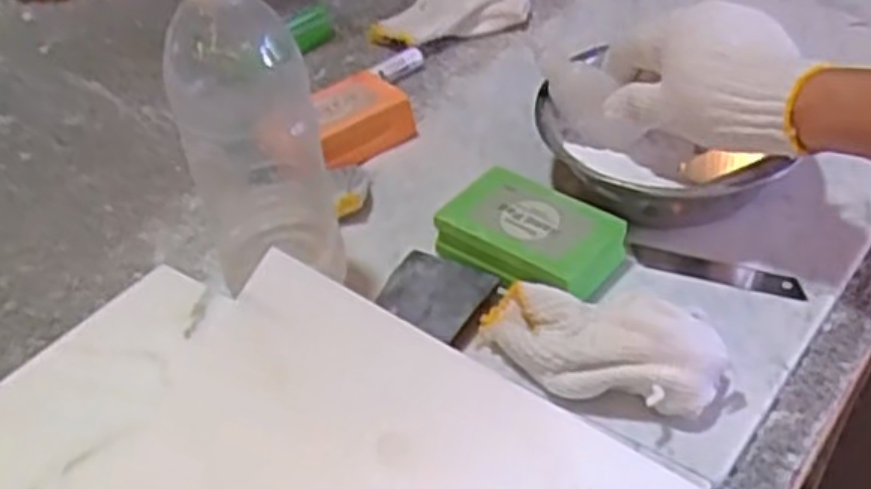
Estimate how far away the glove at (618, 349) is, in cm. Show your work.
Edge pixels: (479, 327), (728, 368)
Actual size: about 12.6 cm
Size in pixels = sqrt((728 - 479)^2 + (368 - 327)^2) = 252 px
Focal length: about 960 px
Depth = focal length * actual size / size in pixels = 960 * 12.6 / 252 = 48.0 cm
